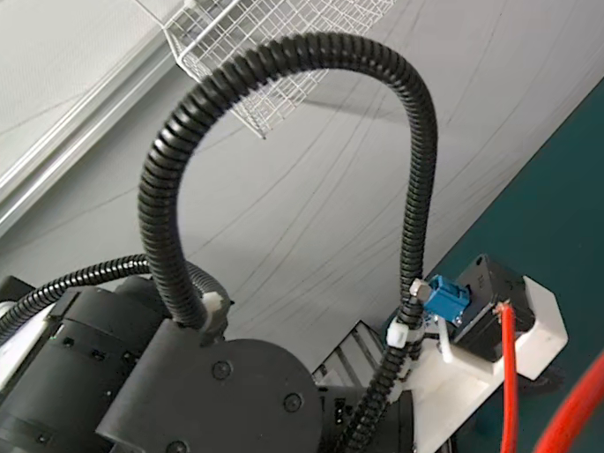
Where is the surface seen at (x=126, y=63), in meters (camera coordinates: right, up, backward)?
(-0.147, 0.141, -0.619)

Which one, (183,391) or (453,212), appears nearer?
(183,391)

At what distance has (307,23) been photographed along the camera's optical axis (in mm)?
642

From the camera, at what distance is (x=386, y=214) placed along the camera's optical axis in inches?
30.33

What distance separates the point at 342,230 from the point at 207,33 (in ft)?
0.867

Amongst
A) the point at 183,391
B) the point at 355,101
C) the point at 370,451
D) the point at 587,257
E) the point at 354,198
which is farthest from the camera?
the point at 354,198

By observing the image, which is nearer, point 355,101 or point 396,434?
point 396,434

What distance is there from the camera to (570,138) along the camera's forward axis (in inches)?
28.21

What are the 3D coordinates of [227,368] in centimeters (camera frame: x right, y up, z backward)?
(-2.3, -4.8, -23.7)

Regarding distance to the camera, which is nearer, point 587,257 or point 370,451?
point 370,451

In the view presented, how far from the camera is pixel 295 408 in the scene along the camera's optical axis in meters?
0.233

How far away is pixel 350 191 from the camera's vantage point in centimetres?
74.3

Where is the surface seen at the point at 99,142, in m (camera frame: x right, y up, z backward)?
(-0.176, 0.075, -0.648)

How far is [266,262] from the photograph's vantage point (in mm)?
752

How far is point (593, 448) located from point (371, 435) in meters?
0.320

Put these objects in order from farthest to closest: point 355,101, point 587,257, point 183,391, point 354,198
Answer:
point 354,198, point 355,101, point 587,257, point 183,391

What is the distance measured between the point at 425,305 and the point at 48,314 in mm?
180

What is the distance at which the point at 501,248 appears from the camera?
2.313 ft

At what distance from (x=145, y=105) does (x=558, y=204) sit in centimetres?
45.5

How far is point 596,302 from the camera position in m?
0.560

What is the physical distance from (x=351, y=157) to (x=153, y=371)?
0.520m

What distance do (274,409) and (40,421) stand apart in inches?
4.35

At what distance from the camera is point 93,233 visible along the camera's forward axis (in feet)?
2.243
